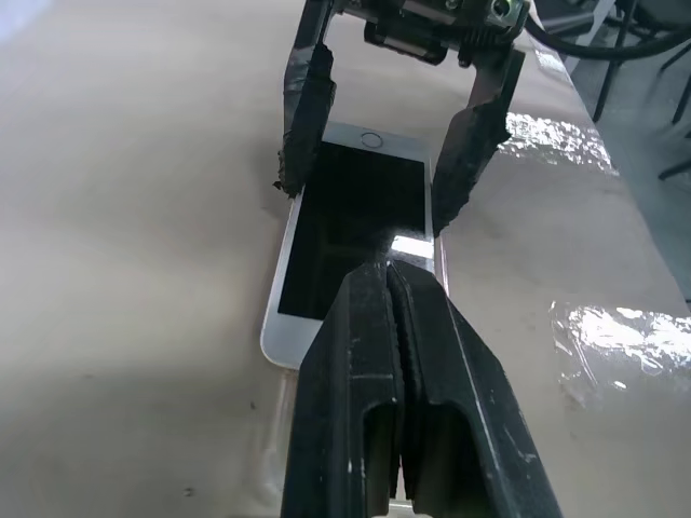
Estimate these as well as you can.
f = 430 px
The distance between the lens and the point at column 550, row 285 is 17.0 cm.
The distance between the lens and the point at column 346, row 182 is 17.2 cm.
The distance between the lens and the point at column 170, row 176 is 17.0 cm.
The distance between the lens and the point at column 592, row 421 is 13.5 cm.
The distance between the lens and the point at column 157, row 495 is 10.2 cm.
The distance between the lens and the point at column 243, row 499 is 10.5 cm.
